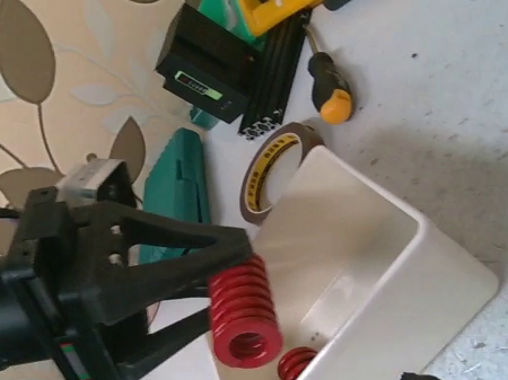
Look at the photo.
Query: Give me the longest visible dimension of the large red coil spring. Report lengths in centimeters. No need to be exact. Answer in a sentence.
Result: Physically, the large red coil spring is about 5 cm in length.
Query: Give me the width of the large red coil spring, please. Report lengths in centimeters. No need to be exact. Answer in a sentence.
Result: The width of the large red coil spring is 3 cm.
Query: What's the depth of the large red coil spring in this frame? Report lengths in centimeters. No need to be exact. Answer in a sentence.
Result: The large red coil spring appears at a camera distance of 18 cm.
